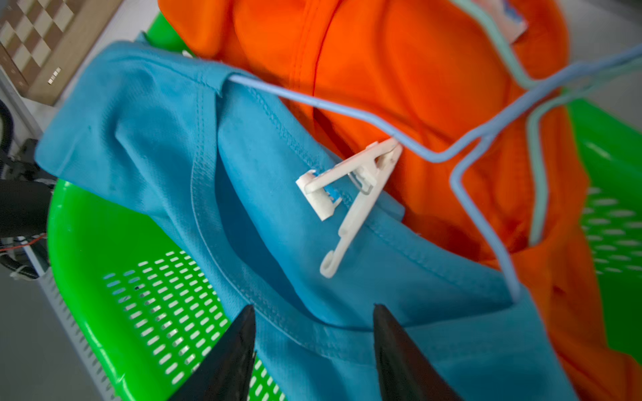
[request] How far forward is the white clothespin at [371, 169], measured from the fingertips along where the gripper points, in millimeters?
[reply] around 41 millimeters
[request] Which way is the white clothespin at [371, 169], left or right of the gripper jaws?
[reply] right
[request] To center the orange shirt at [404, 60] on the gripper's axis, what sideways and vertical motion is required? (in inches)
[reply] right by 1.6 inches; up by 3.6 inches
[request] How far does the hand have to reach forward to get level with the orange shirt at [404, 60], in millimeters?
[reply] around 57 millimeters
